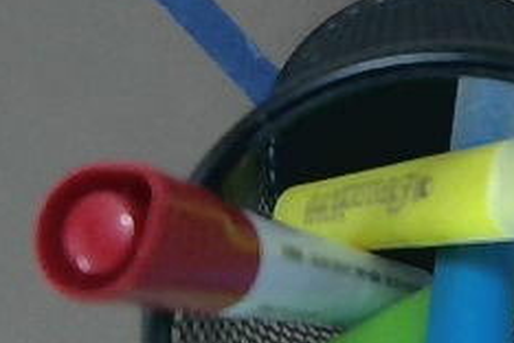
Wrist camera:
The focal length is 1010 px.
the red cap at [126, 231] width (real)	1.5 centimetres.
